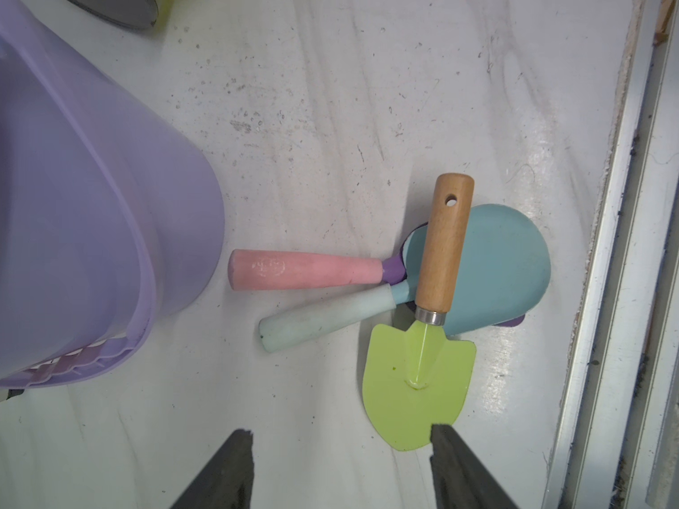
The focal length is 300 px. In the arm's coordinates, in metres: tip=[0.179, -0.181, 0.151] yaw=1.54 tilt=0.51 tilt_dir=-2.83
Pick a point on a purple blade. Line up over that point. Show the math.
Purple blade: at (514, 321)
Going straight down, the gripper lands at: (364, 341)
Error right in the image ≈ 0.098 m
Error up in the image ≈ 0.019 m
Image right, in the arm's axes = (cos(yaw), sin(yaw)) = (cos(1.54), sin(1.54)) = (0.031, 1.000)
Image up, in the arm's axes = (-sin(yaw), cos(yaw)) = (-1.000, 0.031)
Move = error right · image right + error up · image up = 0.098 · (0.031, 1.000) + 0.019 · (-1.000, 0.031) = (-0.016, 0.099) m
Goal = tip + move = (0.179, -0.181) + (-0.016, 0.099) = (0.163, -0.082) m
Distance to move = √((-0.016)² + 0.099²) = 0.100 m
Lined up before the move (within 0.02 m)? 0.100 ≥ 0.02, so no
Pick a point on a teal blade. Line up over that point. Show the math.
Teal blade: at (499, 269)
Going straight down, the gripper lands at: (364, 341)
Error right in the image ≈ 0.086 m
Error up in the image ≈ 0.052 m
Image right, in the arm's axes = (cos(yaw), sin(yaw)) = (cos(1.54), sin(1.54)) = (0.031, 1.000)
Image up, in the arm's axes = (-sin(yaw), cos(yaw)) = (-1.000, 0.031)
Move = error right · image right + error up · image up = 0.086 · (0.031, 1.000) + 0.052 · (-1.000, 0.031) = (-0.049, 0.088) m
Goal = tip + move = (0.179, -0.181) + (-0.049, 0.088) = (0.130, -0.093) m
Distance to move = √((-0.049)² + 0.088²) = 0.101 m
Lined up before the move (within 0.02 m)? 0.101 ≥ 0.02, so no
